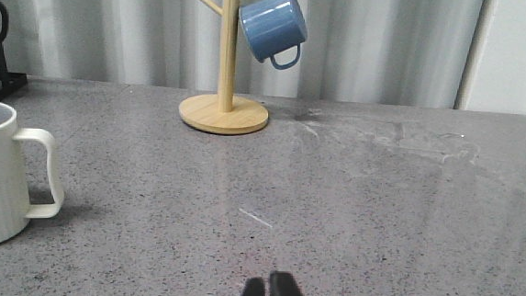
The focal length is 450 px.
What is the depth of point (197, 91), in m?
0.74
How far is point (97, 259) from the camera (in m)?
0.34
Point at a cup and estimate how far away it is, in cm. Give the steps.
Position in the image: (273, 22)
Edge pixels: (248, 44), (304, 22)
Apparent size = √((304 - 248)² + (44 - 22)²) = 60 px
True size ≈ 7.6 cm
Distance = focal length × true size / apparent size = 450 × 7.6 / 60 = 57.0 cm
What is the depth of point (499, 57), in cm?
70.7
